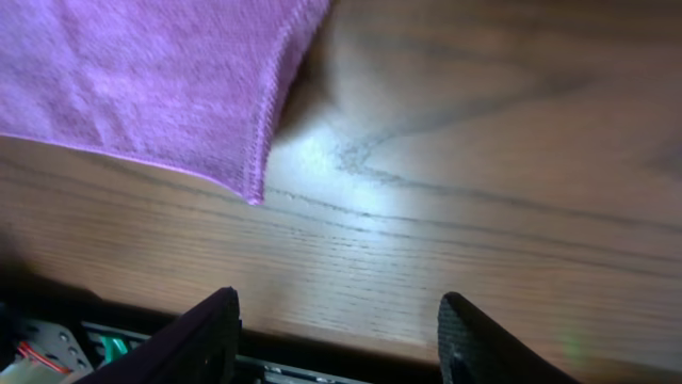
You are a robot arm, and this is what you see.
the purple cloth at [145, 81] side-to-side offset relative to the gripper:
10.3 cm left
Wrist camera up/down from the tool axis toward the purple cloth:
Up
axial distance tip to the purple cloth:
11.7 cm
